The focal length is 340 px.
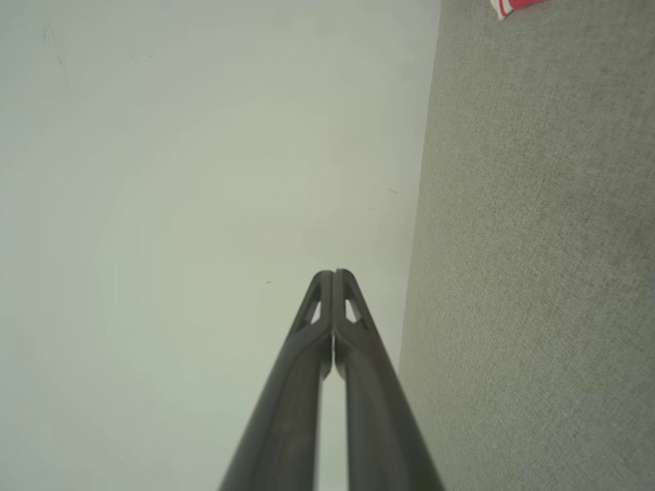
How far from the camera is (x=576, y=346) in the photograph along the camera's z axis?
0.157 metres

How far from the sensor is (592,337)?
14.7cm

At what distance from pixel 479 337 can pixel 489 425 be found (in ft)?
0.216

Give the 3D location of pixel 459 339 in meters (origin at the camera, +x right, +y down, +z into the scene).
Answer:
(0.120, 0.085, 0.292)

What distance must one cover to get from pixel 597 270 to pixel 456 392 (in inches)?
7.72

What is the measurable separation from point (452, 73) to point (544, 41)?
0.511 ft

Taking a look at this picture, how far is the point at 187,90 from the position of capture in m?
0.536

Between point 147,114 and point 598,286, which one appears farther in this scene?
point 147,114

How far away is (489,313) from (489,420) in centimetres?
8.2

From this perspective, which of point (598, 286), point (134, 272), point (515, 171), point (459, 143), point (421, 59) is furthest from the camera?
point (134, 272)

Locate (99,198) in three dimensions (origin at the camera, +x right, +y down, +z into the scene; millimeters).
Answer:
(-383, -78, 585)

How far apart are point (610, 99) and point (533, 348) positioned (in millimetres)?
135

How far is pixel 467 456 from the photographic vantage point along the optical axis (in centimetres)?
27.2

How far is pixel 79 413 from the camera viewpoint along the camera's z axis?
2.284 feet

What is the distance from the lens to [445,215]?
33.6 centimetres

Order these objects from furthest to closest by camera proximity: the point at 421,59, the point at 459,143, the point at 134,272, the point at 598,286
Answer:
the point at 134,272 → the point at 421,59 → the point at 459,143 → the point at 598,286

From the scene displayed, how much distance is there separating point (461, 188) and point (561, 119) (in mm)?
125

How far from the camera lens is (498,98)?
231mm

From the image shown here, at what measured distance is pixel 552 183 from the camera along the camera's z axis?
6.90 inches

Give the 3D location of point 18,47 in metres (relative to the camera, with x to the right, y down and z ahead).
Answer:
(-0.433, -0.278, 0.487)

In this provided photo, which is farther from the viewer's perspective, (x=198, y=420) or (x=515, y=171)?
(x=198, y=420)

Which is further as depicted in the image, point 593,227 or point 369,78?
point 369,78

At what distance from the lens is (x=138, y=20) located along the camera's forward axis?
49.4cm
